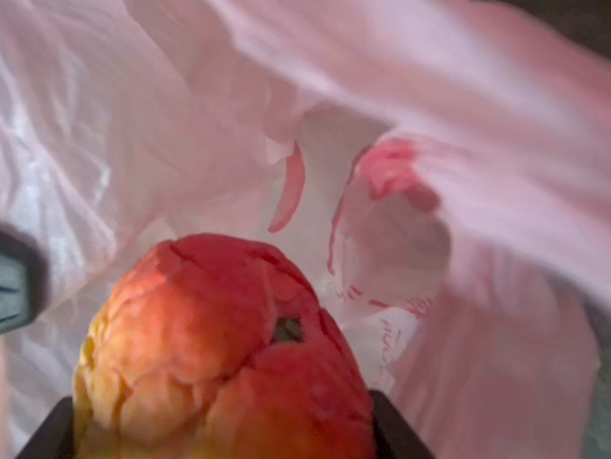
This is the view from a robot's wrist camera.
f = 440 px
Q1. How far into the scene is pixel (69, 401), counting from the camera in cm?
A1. The camera depth at pixel (69, 401) is 8.0 centimetres.

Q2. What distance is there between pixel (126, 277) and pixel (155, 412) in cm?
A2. From pixel (126, 277) to pixel (155, 412) it is 2.3 centimetres.

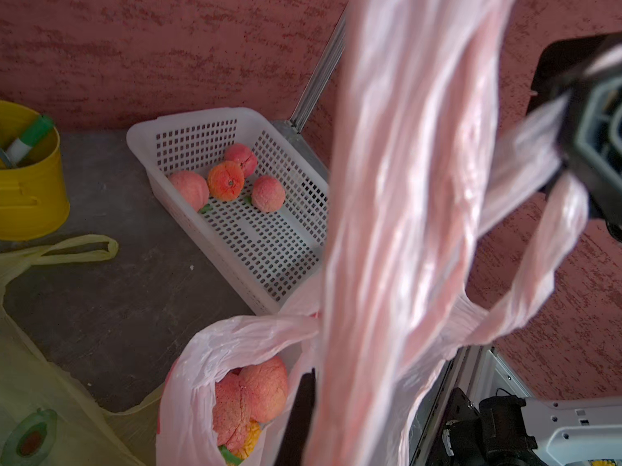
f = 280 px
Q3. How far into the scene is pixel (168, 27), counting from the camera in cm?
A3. The camera depth at pixel (168, 27) is 43.4 centimetres.

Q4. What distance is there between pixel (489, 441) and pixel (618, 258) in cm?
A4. From pixel (489, 441) to pixel (618, 258) it is 41.8 centimetres.

